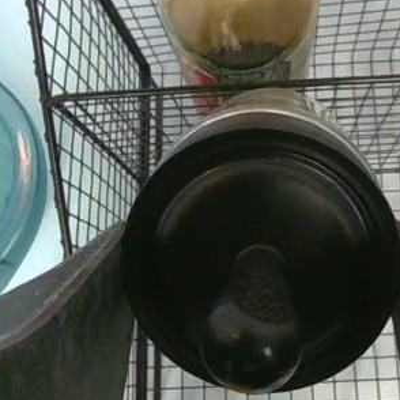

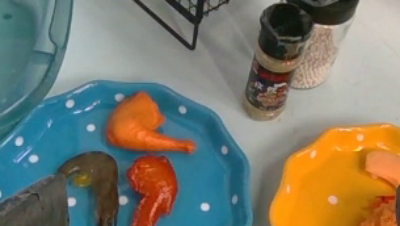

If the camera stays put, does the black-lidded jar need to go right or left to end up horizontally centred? Left.
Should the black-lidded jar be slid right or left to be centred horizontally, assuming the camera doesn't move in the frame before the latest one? Left.
